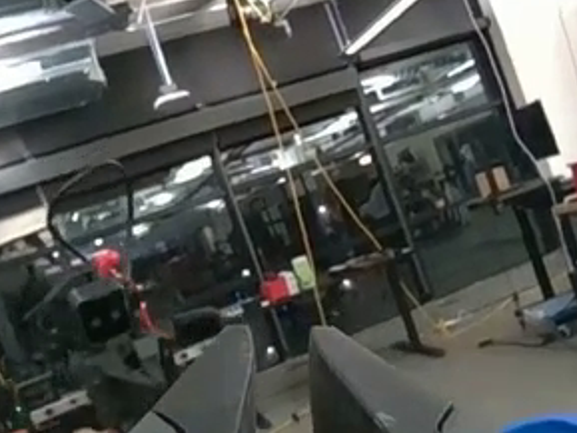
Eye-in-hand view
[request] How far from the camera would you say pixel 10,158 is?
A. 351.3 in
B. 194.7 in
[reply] B
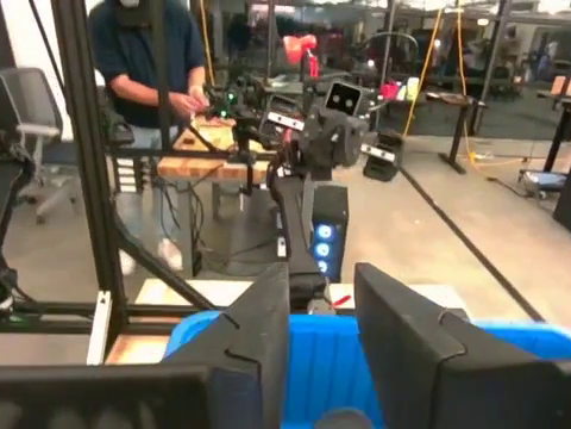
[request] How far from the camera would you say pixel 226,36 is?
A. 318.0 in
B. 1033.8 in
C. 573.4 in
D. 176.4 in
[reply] D
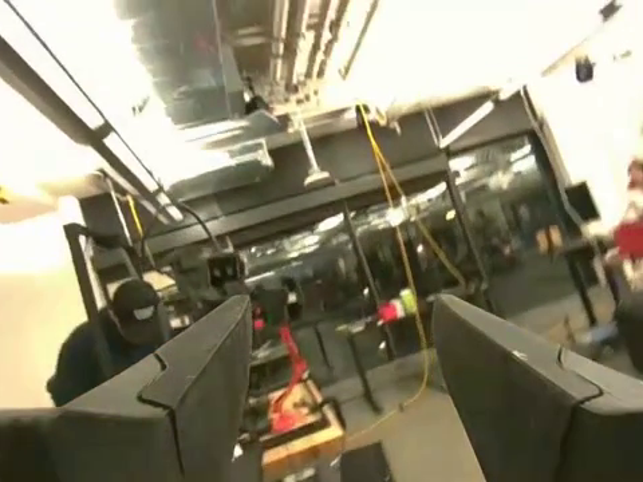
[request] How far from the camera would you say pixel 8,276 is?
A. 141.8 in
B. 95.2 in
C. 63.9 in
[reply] A
